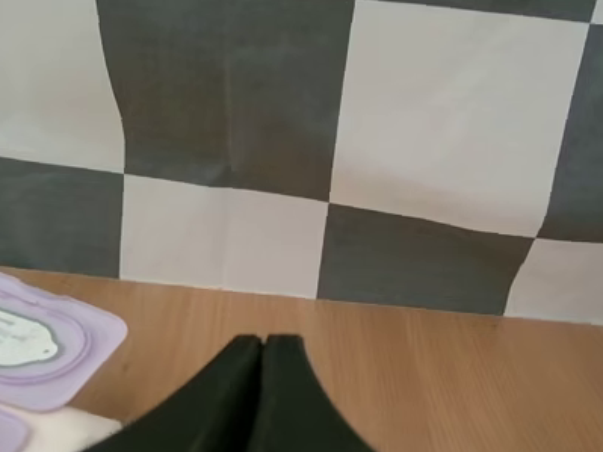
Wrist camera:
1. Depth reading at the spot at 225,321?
426 mm
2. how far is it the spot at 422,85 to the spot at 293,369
311 mm
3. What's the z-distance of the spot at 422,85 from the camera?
377 mm
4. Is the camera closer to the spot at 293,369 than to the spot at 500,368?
Yes
